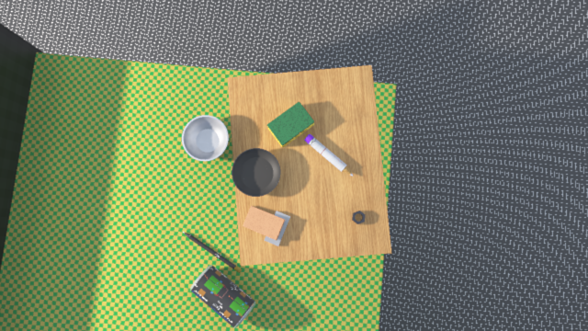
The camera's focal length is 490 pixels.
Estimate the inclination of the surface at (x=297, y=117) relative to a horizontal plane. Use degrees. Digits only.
0
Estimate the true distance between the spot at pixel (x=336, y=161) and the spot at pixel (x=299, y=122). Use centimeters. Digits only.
11.4
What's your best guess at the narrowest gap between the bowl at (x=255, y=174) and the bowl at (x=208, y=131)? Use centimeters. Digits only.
3.0
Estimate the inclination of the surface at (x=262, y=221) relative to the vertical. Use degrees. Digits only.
79
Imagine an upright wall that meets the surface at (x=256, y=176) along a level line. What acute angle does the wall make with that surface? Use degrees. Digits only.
90
